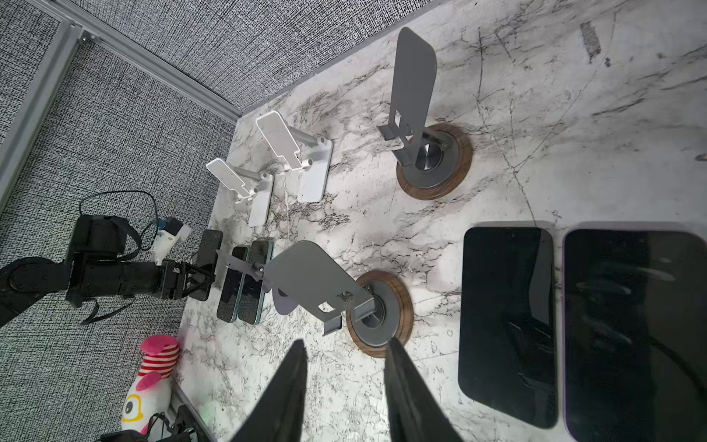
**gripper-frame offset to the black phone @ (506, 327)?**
right by 14.3 centimetres; down by 9.4 centimetres; forward by 9.3 centimetres

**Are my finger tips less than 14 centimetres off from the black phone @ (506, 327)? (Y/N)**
N

